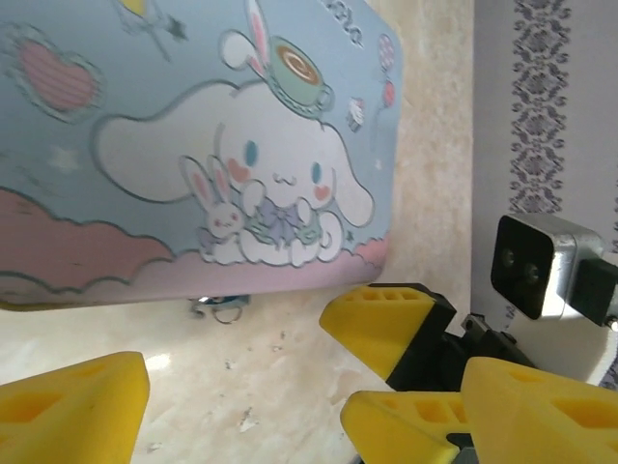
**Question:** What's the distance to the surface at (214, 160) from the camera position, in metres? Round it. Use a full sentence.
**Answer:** Seen from the camera, the surface at (214, 160) lies at a depth of 0.11 m.

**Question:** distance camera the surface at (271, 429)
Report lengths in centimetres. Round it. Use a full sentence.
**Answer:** The camera sees the surface at (271, 429) at a depth of 25 cm.

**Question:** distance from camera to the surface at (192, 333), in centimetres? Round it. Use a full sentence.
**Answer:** Seen from the camera, the surface at (192, 333) lies at a depth of 20 cm.

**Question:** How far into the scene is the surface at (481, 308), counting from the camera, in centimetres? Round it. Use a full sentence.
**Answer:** The surface at (481, 308) has a depth from the camera of 66 cm.

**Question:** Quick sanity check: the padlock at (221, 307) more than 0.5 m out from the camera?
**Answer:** no

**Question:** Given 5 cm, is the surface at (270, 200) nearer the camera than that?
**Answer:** no

